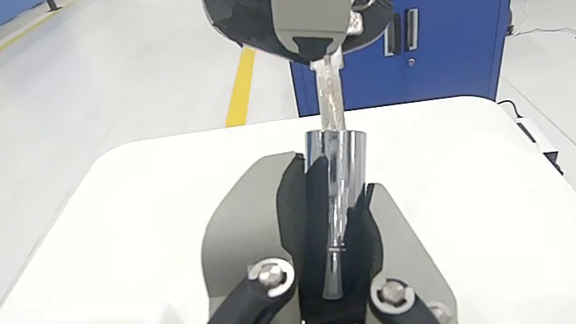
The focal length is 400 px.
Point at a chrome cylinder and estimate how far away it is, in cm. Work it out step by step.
Position in the image: (344, 148)
Opposite edges: (332, 299), (335, 131)
Apparent size = sqrt((335 - 332)**2 + (299 - 131)**2) = 168 px
True size ~ 4.8 cm
Distance from the camera = focal length * true size / apparent size = 400 * 4.8 / 168 = 11.4 cm
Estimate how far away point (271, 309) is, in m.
0.082
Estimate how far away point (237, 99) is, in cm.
211.2
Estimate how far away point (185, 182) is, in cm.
51.3
